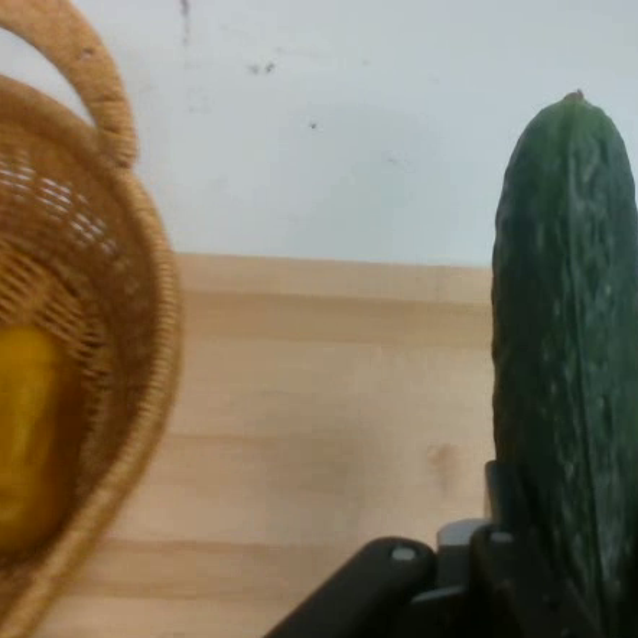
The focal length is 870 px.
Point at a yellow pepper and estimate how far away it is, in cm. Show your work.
Pixel: (35, 386)
Opposite edges: (36, 329), (36, 546)
Size in pixels = 546 − 329 = 217 px
Physical size ≈ 8.4 cm
Depth = focal length × physical size ÷ size in pixels = 870 × 8.4 ÷ 217 = 33.7 cm
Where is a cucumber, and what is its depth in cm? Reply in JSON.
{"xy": [570, 400], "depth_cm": 16.2}
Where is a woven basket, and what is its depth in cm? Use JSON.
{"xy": [80, 253], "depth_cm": 39.9}
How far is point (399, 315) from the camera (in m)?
0.417
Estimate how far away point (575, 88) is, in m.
0.472
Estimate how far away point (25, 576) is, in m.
0.349
